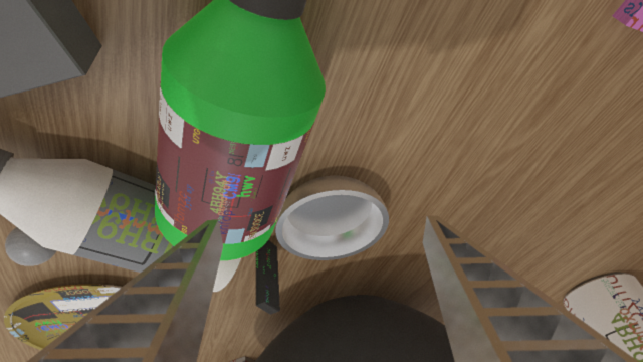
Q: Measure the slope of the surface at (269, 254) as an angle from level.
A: approx. 90°
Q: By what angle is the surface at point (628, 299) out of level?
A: approx. 90°
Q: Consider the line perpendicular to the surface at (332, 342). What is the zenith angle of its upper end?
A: approx. 64°
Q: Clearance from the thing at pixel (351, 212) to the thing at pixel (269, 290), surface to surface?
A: approx. 0.018 m
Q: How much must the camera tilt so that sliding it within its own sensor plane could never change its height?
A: approx. 46°
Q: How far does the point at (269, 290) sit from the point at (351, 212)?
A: approx. 0.077 m
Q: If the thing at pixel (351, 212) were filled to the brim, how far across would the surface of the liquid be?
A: approx. 0.068 m
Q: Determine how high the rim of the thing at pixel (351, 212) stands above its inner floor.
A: approx. 0.016 m
